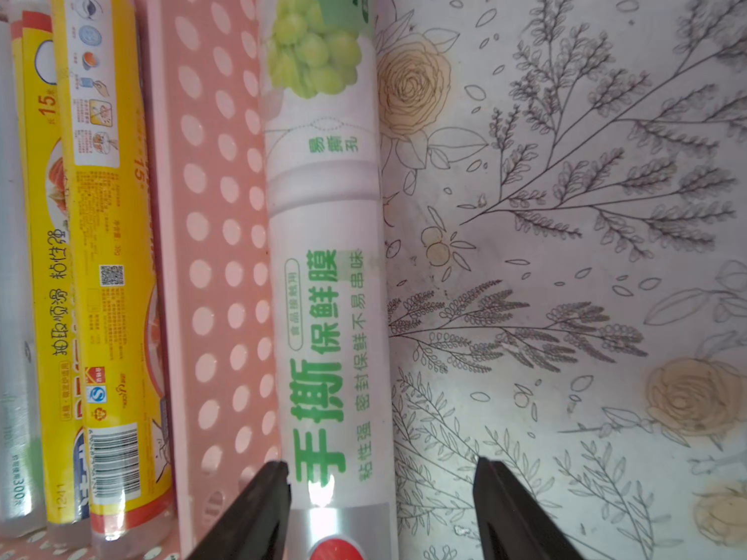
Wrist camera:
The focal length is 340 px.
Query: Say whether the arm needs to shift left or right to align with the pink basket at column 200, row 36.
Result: left
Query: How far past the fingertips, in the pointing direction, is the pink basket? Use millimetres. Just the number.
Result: 79
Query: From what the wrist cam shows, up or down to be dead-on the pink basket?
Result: up
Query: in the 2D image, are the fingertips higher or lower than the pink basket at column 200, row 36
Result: lower
